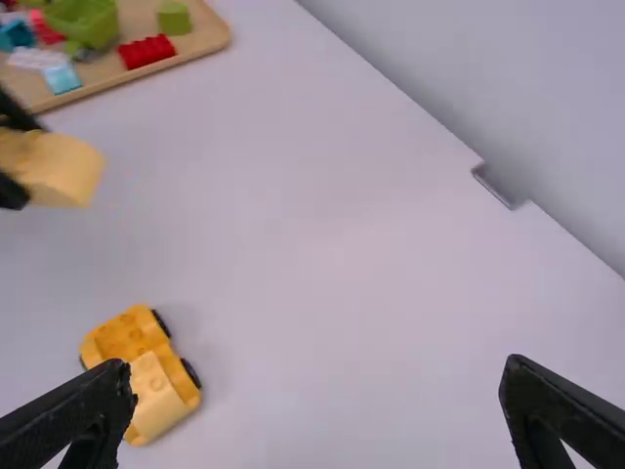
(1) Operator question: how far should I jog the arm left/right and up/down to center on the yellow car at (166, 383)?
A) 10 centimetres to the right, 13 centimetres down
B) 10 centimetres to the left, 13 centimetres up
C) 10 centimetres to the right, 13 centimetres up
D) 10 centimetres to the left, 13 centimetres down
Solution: D
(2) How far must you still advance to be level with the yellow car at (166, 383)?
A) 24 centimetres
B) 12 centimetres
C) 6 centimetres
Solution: B
